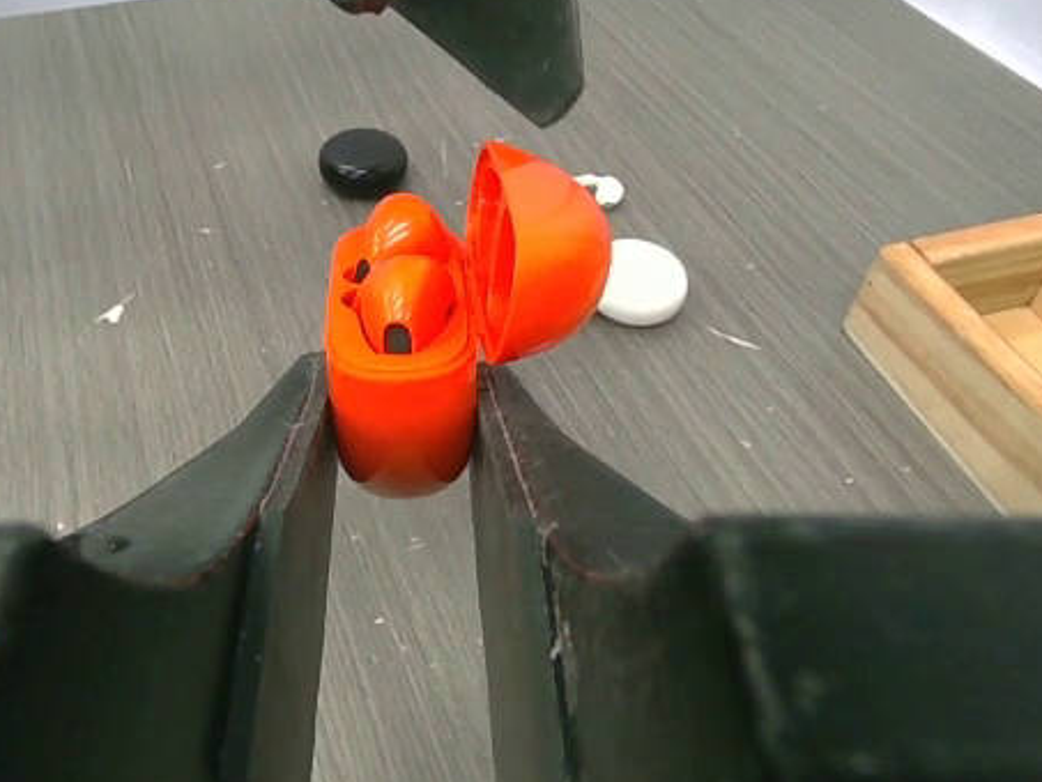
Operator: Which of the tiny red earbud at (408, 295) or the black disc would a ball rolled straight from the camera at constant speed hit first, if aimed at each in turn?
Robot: the tiny red earbud
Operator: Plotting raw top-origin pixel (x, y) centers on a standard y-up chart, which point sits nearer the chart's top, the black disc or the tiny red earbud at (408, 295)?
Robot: the tiny red earbud
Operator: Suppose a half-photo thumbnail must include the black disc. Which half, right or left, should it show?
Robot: left
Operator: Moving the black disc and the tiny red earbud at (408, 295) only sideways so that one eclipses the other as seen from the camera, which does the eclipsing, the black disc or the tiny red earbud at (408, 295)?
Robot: the tiny red earbud
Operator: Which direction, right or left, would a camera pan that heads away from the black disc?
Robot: right
